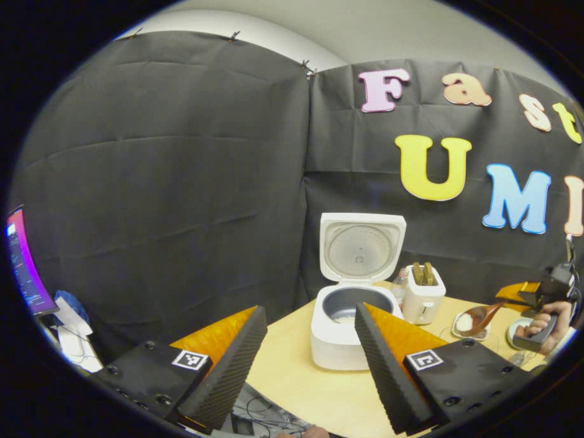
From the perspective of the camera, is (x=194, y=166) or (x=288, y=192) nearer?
(x=194, y=166)

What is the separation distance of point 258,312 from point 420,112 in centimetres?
109.8

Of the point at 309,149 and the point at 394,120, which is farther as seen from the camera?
the point at 309,149

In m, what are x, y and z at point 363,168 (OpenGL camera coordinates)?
(0.363, 0.297, -0.972)

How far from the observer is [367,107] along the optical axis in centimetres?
91.3

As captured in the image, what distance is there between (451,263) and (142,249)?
1.311 meters

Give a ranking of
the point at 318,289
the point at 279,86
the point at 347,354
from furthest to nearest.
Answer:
the point at 318,289, the point at 279,86, the point at 347,354

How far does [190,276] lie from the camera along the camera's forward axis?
0.763 m

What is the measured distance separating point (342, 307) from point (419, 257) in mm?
498

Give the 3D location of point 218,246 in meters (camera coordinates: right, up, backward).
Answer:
(-0.330, -0.139, -0.854)

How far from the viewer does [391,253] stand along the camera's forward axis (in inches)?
22.40

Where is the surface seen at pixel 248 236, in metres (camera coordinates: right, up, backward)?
(-0.214, -0.093, -0.962)

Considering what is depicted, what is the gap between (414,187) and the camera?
2.612 ft

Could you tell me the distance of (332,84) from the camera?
41.23 inches

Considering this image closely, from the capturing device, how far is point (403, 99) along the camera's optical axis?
2.488ft

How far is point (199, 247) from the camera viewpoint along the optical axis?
78.7cm

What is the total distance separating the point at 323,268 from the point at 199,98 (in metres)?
0.934

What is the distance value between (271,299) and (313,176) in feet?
2.830

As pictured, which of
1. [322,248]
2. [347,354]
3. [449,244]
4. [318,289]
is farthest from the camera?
[318,289]

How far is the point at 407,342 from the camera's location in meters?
0.077

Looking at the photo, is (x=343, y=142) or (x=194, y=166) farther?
(x=343, y=142)

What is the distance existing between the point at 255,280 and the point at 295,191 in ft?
1.974

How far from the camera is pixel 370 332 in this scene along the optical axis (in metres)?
0.100
